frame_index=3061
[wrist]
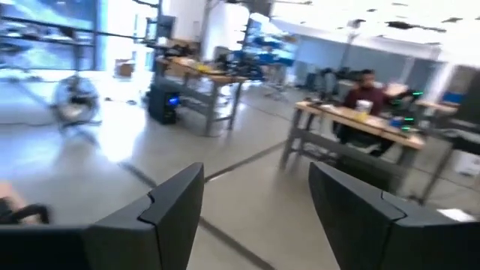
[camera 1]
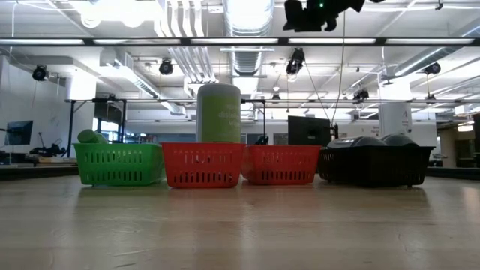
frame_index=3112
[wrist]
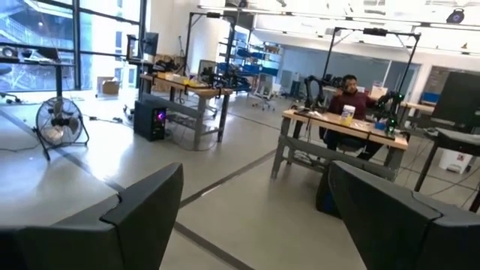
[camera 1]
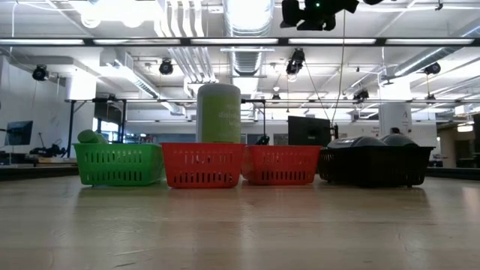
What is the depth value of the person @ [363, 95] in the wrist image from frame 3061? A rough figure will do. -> approximately 3.0 meters
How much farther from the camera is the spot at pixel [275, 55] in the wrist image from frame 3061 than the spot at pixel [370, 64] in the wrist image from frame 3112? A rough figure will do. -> 0.8 meters
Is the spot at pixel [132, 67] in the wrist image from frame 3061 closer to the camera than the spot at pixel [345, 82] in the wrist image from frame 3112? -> no
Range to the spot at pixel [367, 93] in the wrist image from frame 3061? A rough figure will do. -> approximately 3.0 meters
